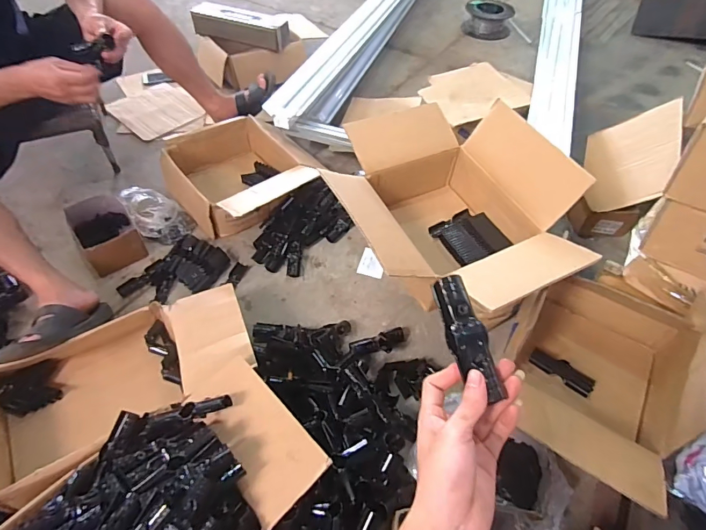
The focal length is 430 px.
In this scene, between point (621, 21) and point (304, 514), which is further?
point (621, 21)

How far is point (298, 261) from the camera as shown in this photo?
115.3cm

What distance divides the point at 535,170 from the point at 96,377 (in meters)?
1.02

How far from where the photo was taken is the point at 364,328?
1039mm

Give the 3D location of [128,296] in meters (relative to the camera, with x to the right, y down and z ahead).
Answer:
(-0.560, 0.080, 1.071)

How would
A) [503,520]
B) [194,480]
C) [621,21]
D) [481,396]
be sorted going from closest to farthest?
[481,396] < [194,480] < [503,520] < [621,21]

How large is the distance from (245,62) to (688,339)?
1609 mm

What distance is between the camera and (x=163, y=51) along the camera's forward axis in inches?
49.35

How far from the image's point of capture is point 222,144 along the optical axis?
1368mm

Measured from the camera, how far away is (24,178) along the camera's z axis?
1343 millimetres

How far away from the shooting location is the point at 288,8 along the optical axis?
7.442 ft

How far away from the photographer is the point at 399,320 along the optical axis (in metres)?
1.05

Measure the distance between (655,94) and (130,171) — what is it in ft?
6.48

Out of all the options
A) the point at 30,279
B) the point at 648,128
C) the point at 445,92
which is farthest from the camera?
the point at 445,92

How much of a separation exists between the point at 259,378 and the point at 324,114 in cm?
96.1

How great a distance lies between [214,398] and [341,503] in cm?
27.6

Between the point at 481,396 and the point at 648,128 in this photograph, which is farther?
the point at 648,128

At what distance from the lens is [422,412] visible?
0.41 metres

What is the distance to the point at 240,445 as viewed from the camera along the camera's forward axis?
0.70 meters

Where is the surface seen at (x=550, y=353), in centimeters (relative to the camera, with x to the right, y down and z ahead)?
(44.8, 20.2, 97.5)

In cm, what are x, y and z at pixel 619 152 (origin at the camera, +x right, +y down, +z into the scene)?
(76.9, -32.3, 124.0)

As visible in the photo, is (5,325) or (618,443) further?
(5,325)

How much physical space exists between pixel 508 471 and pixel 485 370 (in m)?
0.56
